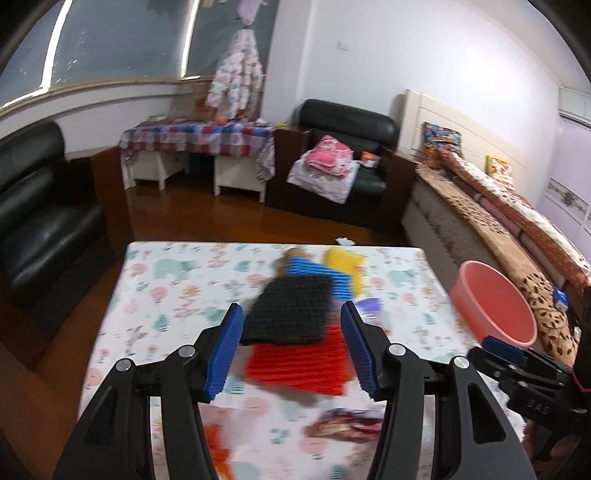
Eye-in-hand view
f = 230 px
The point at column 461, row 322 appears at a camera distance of two hundred sixty-nine millimetres.
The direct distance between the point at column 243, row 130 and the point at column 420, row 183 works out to one thousand one hundred fifty-two millimetres.
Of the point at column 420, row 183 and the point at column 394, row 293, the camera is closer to the point at column 394, row 293.
